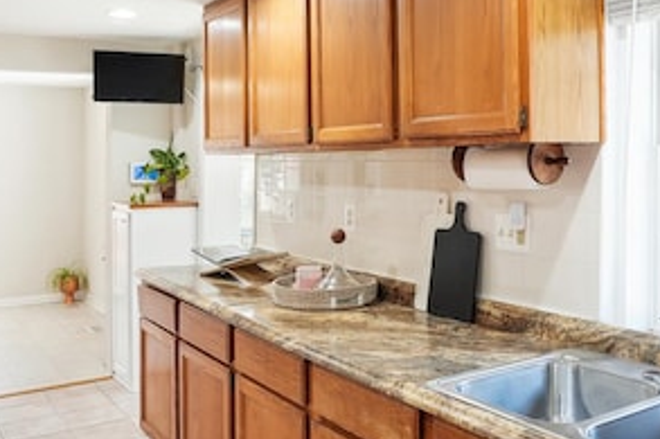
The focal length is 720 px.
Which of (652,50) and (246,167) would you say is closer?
(652,50)

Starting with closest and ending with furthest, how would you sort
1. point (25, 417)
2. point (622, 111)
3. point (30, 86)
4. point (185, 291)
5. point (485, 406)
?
point (485, 406)
point (622, 111)
point (185, 291)
point (25, 417)
point (30, 86)

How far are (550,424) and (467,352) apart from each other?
594 mm

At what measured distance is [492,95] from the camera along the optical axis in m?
1.96

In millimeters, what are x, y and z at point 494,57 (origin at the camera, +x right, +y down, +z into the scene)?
(455, -445, 1950)

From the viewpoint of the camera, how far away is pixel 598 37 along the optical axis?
2025mm

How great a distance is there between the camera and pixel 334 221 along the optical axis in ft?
11.0

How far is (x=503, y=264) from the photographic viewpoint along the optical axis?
7.81 ft

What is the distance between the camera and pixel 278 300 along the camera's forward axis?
9.19 feet

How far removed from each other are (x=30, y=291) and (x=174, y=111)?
332 centimetres

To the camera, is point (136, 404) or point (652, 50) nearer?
point (652, 50)

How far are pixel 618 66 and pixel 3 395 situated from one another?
13.6ft

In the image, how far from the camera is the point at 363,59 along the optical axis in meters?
2.47

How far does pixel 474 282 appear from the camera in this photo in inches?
96.7

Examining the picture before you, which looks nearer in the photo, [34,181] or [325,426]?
[325,426]

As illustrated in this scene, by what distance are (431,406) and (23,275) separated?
21.7 ft

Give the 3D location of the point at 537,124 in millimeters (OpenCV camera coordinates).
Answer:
(554, -252, 1884)

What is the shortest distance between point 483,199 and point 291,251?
1.43 meters

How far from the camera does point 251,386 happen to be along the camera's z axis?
8.39ft

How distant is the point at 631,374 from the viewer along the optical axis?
180cm

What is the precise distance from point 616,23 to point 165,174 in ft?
11.1

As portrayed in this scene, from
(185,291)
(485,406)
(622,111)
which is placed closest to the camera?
(485,406)

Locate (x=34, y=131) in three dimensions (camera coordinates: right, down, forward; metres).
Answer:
(-2.90, -0.88, 7.41)
